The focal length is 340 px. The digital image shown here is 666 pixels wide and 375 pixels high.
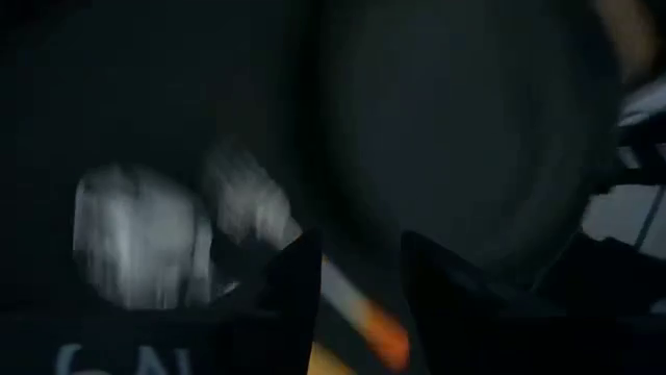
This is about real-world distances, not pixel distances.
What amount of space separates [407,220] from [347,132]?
0.069m

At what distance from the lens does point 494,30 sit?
249 millimetres

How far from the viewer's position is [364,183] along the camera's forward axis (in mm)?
200

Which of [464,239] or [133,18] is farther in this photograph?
[464,239]

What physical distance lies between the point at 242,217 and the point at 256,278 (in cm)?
10.6

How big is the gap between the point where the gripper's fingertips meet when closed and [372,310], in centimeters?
12.0

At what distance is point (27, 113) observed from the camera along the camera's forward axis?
131 millimetres

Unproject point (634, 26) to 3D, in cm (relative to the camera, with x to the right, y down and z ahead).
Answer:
(30.1, -16.4, 33.6)

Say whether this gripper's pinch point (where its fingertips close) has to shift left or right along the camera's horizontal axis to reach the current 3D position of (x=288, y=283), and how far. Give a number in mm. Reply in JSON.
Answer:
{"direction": "left", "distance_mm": 20}

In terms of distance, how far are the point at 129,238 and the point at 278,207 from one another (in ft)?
0.230

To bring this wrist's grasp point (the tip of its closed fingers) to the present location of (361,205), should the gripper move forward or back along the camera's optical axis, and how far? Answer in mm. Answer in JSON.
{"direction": "forward", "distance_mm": 90}

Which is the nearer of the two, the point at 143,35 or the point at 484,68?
the point at 143,35

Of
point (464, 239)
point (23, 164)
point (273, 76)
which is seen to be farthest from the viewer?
point (464, 239)

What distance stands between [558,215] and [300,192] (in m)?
0.217

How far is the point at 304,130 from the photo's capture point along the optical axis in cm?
18.3

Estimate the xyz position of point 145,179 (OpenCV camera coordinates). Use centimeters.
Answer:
(-8.6, -0.5, 15.2)

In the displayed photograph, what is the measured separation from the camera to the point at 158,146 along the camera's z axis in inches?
6.03

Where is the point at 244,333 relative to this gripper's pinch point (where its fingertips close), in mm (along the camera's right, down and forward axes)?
(-20, -3, -72)

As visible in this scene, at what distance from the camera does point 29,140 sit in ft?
0.432

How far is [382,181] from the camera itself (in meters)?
0.207

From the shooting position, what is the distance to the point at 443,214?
229mm

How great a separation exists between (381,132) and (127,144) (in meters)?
0.134

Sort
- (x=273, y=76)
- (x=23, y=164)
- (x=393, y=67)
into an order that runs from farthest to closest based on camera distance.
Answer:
(x=393, y=67) → (x=273, y=76) → (x=23, y=164)

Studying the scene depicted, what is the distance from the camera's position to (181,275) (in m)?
0.161

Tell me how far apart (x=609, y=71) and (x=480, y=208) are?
197mm

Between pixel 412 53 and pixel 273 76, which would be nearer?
pixel 273 76

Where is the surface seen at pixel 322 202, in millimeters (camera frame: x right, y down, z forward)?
(-8, 7, 191)
